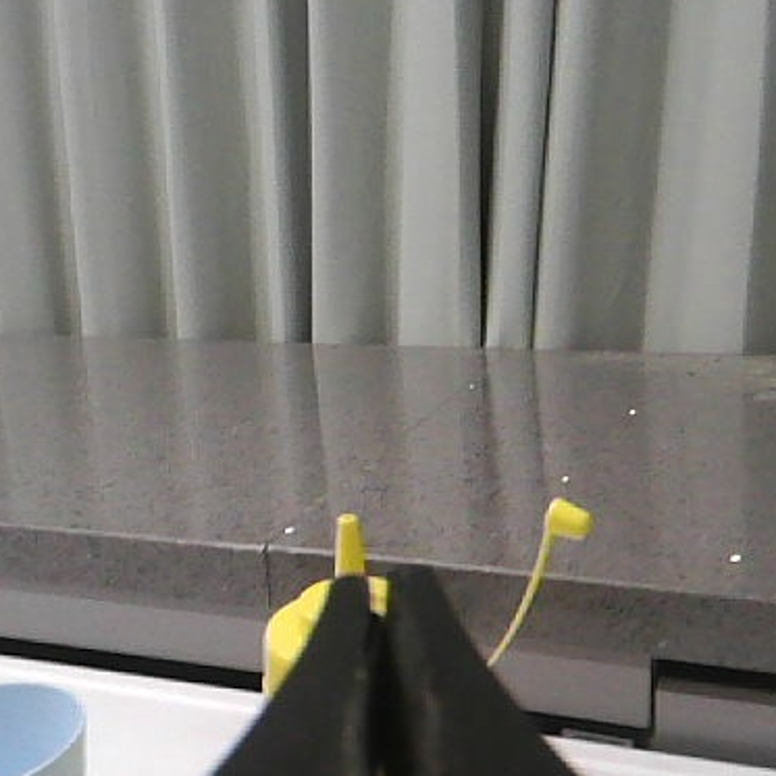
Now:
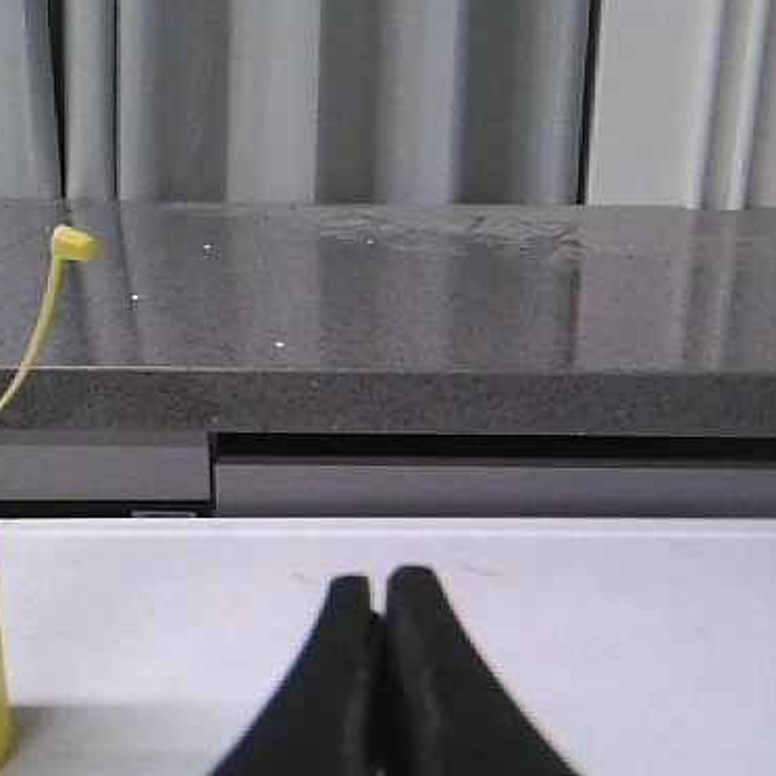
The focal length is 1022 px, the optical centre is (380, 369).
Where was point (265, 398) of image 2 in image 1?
[721, 627]
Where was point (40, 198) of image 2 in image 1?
[462, 347]
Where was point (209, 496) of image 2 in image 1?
[647, 723]
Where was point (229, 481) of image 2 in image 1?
[671, 711]
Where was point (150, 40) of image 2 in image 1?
[576, 190]
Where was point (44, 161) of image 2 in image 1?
[467, 308]
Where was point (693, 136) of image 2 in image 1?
out of view
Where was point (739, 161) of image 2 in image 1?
out of view
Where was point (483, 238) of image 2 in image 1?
out of view
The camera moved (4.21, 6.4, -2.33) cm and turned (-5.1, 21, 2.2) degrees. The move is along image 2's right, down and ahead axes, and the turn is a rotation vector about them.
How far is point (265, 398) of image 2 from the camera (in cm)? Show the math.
In image 1: (721, 627)
Lens distortion: small
With the camera's turn undone = (721, 627) rotated by (5.1, -21, -2.2) degrees = (339, 515)
Shift in y = 515 − 398 = 117 px
Pixels from centre = 515 − 369 = 146 px
Depth = (focal length × move down − pixels from centre × move ahead) / shift = (1022 × 6.4 − 146 × (-2.33)) / 117 = (6540.8 − (-340.18)) / 117 = 6880.98 / 117 = 58.8 cm
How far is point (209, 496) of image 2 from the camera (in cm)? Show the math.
In image 1: (647, 723)
Lens distortion: small
With the camera's turn undone = (647, 723) rotated by (5.1, -21, -2.2) degrees = (275, 612)
Shift in y = 612 − 496 = 116 px
Pixels from centre = 612 − 369 = 243 px
Depth = (focal length × move down − pixels from centre × move ahead) / shift = (1022 × 6.4 − 243 × (-2.33)) / 116 = (6540.8 − (-566.19)) / 116 = 7106.99 / 116 = 61.3 cm
